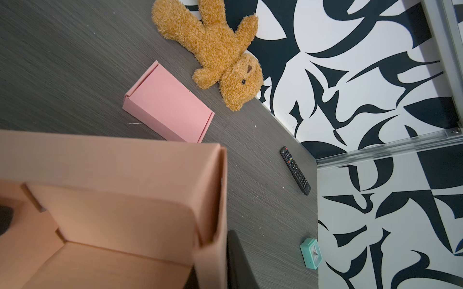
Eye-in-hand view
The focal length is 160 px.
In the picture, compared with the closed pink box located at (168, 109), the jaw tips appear lower.
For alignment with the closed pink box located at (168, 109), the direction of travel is left.
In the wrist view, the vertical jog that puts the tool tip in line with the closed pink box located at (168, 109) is 0.005 meters up.
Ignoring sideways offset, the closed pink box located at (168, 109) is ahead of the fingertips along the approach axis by 0.247 meters.
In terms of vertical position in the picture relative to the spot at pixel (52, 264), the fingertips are further up.
